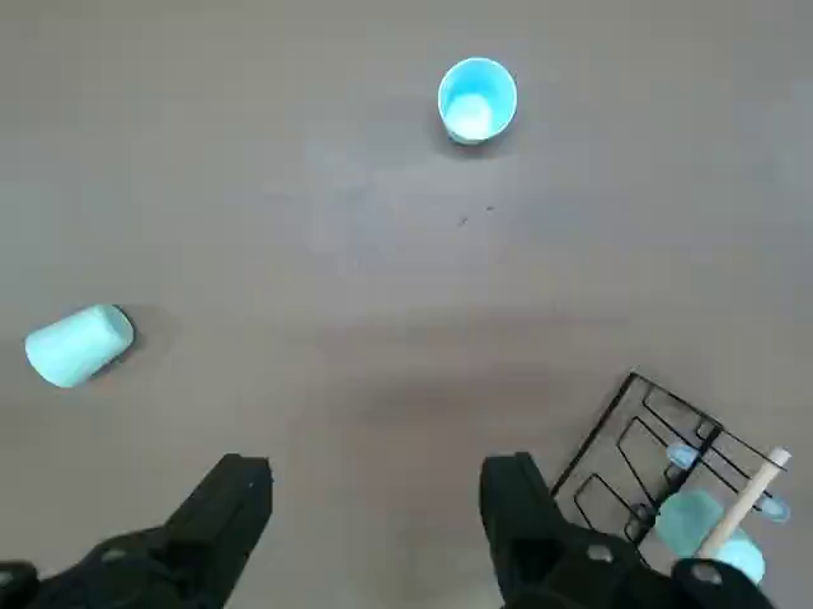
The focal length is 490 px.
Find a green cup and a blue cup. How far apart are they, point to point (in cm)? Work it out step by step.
Green cup: pixel (78, 344), depth ~ 53.4 cm
Blue cup: pixel (475, 99), depth ~ 53.5 cm
Gap in the image plane ~ 51.2 cm
Depth gap = 53.5 - 53.4 = 0.1 cm
Straight-line distance = sqrt(gap in the image plane**2 + depth gap**2) = sqrt(51.2**2 + 0.1**2) = 51.2 cm
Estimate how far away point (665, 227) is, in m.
0.566
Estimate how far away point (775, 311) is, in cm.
57.8
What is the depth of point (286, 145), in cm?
55.7
